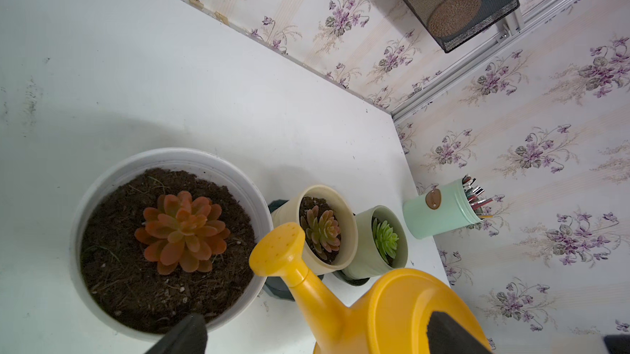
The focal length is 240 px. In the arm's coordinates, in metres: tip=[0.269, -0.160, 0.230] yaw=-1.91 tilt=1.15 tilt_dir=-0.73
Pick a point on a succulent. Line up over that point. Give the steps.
Succulent: pixel (182, 231)
Going straight down, the gripper lands at: (221, 332)
Offset right in the picture ≈ -0.039 m
Offset up in the picture ≈ 0.058 m
Picture right, in the arm's axes = (cos(yaw), sin(yaw)) = (cos(-1.91), sin(-1.91)) = (-0.333, -0.943)
Picture up, in the arm's axes = (-sin(yaw), cos(yaw)) = (0.943, -0.333)
Move = offset right × picture right + offset up × picture up = -0.039 × (-0.333, -0.943) + 0.058 × (0.943, -0.333) = (0.068, 0.017) m
Target = tip + move = (0.269, -0.160) + (0.068, 0.017) = (0.337, -0.143) m
Length of the move = √(0.068² + 0.017²) = 0.070 m
Lined up before the move (within 0.02 m)? 0.070 ≥ 0.02, so no
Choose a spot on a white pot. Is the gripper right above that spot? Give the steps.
White pot: pixel (173, 158)
Going straight down, the gripper lands at: (221, 332)
Offset right in the picture ≈ -0.059 m
Offset up in the picture ≈ 0.115 m
Picture right, in the arm's axes = (cos(yaw), sin(yaw)) = (cos(-1.91), sin(-1.91)) = (-0.333, -0.943)
Picture up, in the arm's axes = (-sin(yaw), cos(yaw)) = (0.943, -0.333)
Move = offset right × picture right + offset up × picture up = -0.059 × (-0.333, -0.943) + 0.115 × (0.943, -0.333) = (0.128, 0.017) m
Target = tip + move = (0.269, -0.160) + (0.128, 0.017) = (0.397, -0.143) m
Length of the move = √(0.128² + 0.017²) = 0.129 m
Lined up (within 0.02 m)? 0.129 ≥ 0.02, so no
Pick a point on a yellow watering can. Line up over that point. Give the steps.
Yellow watering can: pixel (388, 329)
Going straight down, the gripper lands at: (221, 332)
Offset right in the picture ≈ 0.074 m
Offset up in the picture ≈ 0.001 m
Picture right, in the arm's axes = (cos(yaw), sin(yaw)) = (cos(-1.91), sin(-1.91)) = (-0.333, -0.943)
Picture up, in the arm's axes = (-sin(yaw), cos(yaw)) = (0.943, -0.333)
Move = offset right × picture right + offset up × picture up = 0.074 × (-0.333, -0.943) + 0.001 × (0.943, -0.333) = (-0.024, -0.070) m
Target = tip + move = (0.269, -0.160) + (-0.024, -0.070) = (0.245, -0.230) m
Length of the move = √((-0.024)² + (-0.070)²) = 0.074 m
Lined up before the move (within 0.02 m)? 0.074 ≥ 0.02, so no
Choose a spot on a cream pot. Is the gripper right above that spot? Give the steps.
Cream pot: pixel (324, 188)
Going straight down, the gripper lands at: (221, 332)
Offset right in the picture ≈ 0.116 m
Offset up in the picture ≈ 0.160 m
Picture right, in the arm's axes = (cos(yaw), sin(yaw)) = (cos(-1.91), sin(-1.91)) = (-0.333, -0.943)
Picture up, in the arm's axes = (-sin(yaw), cos(yaw)) = (0.943, -0.333)
Move = offset right × picture right + offset up × picture up = 0.116 × (-0.333, -0.943) + 0.160 × (0.943, -0.333) = (0.112, -0.163) m
Target = tip + move = (0.269, -0.160) + (0.112, -0.163) = (0.381, -0.323) m
Length of the move = √(0.112² + (-0.163)²) = 0.198 m
Lined up (within 0.02 m)? 0.198 ≥ 0.02, so no
